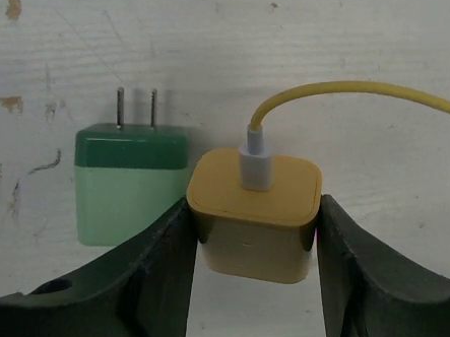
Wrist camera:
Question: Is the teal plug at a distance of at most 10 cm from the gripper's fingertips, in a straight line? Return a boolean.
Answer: true

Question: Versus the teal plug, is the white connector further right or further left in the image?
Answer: right

